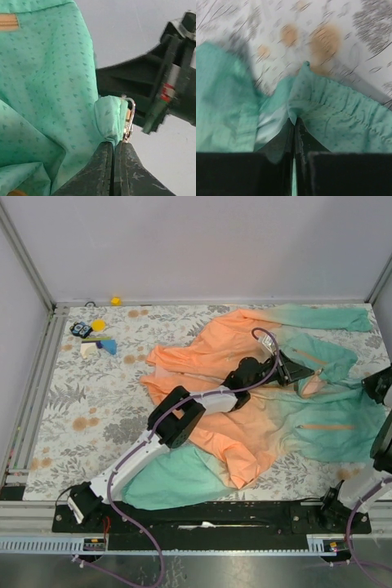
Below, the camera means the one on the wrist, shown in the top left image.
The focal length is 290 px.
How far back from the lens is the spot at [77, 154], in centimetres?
That's 15.2 cm.
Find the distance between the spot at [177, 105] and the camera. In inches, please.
Around 11.5 in.
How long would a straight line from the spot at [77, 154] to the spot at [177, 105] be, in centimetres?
Roughly 16.8 cm.
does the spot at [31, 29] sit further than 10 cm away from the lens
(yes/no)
yes
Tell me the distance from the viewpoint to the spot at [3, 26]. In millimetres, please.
204 mm, roughly.
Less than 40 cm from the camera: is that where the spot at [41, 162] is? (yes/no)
yes
